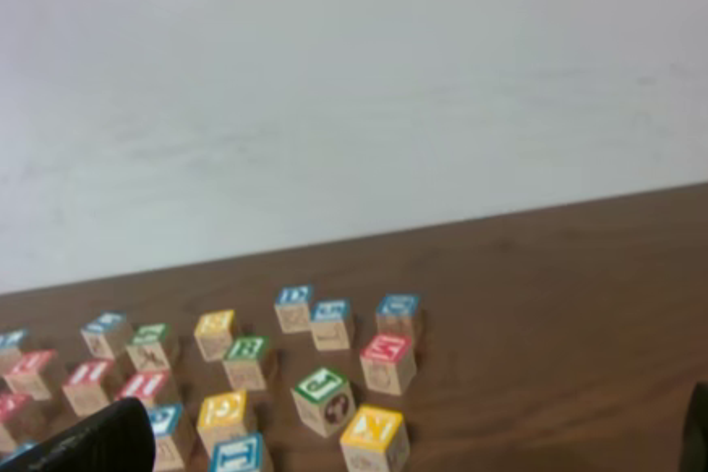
Q1. How far do I shift left or right to line up with the block at (x=373, y=443) (cm)? Just the number. Use signs: + is right.
A1. -2.0

Q2. Robot, how far up or down in your own frame do you need to shift to line up with the block at (x=373, y=443) (cm)? Just the number. Use signs: + is up.
A2. -15.7

Q3. In the approach direction, what's the distance between the fingertips and the block at (x=373, y=443) (cm)? Just the number.
A3. 15.7

